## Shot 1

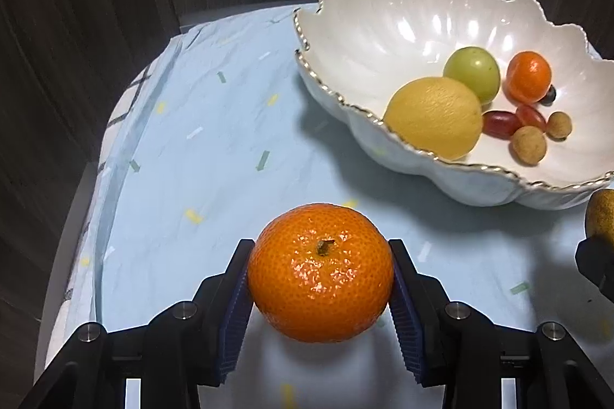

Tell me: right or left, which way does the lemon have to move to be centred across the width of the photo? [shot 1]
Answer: Left
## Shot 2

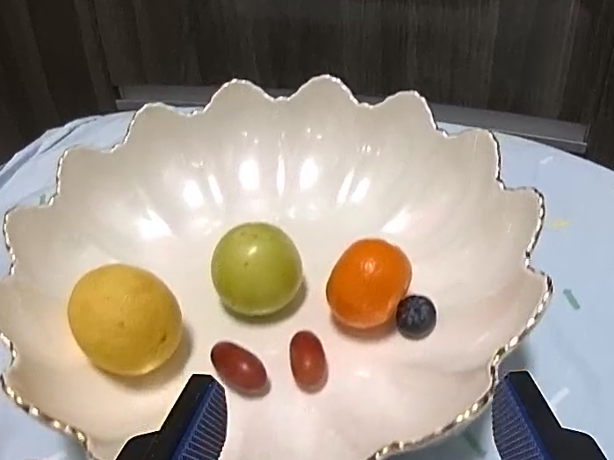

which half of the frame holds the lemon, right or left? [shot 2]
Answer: Left
